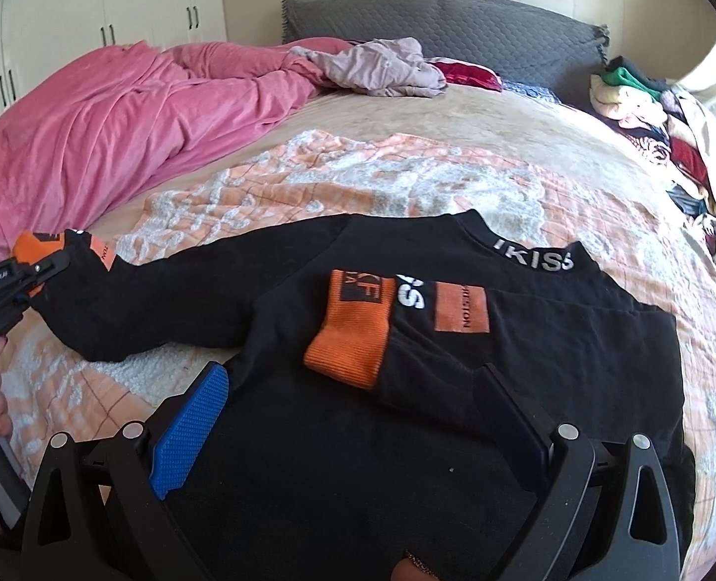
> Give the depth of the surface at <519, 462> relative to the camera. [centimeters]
6.9 centimeters.
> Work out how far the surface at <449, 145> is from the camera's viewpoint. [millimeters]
504 millimeters.
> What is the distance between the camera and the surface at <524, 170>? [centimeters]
44.2 centimeters.
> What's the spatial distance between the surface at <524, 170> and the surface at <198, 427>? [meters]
0.555 meters.
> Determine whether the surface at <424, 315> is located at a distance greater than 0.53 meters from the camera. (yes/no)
No.
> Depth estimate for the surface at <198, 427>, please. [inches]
3.2 inches.
